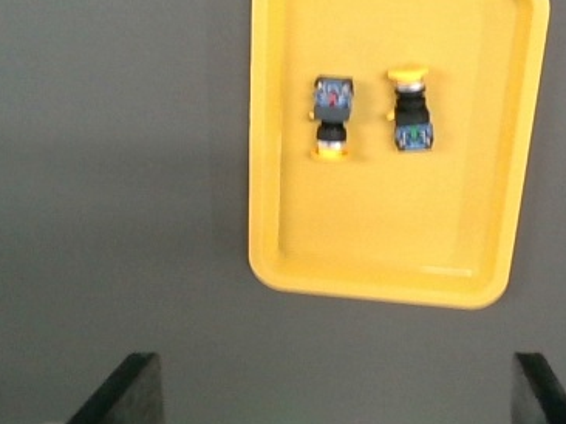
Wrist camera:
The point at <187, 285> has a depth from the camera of 69cm.
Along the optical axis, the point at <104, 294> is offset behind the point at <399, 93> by 18cm.
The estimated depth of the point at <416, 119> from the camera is 54cm.
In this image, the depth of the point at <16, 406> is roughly 80cm.
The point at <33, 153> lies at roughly 67cm from the camera.
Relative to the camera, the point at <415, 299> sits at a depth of 62cm.
